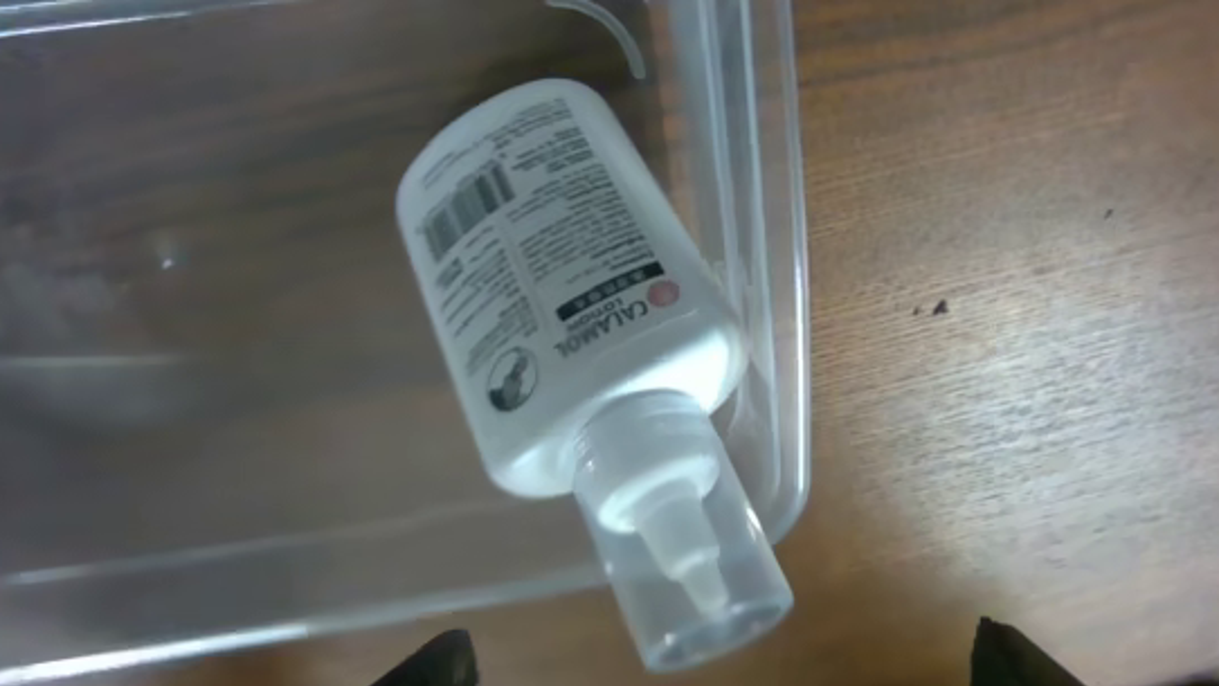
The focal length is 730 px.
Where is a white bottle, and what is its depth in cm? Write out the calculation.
Location: (585, 329)
Opposite edges: (470, 428), (736, 325)
Size in the image = sqrt((736 - 470)**2 + (428 - 325)**2) = 285 px
Physical size ~ 5.9 cm
Distance from the camera = focal length * physical size / size in the image = 730 * 5.9 / 285 = 15.1 cm
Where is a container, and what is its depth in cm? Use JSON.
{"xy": [241, 495], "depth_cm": 24.4}
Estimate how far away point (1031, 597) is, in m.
0.315
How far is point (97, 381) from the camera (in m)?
0.221
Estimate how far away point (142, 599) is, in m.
0.258
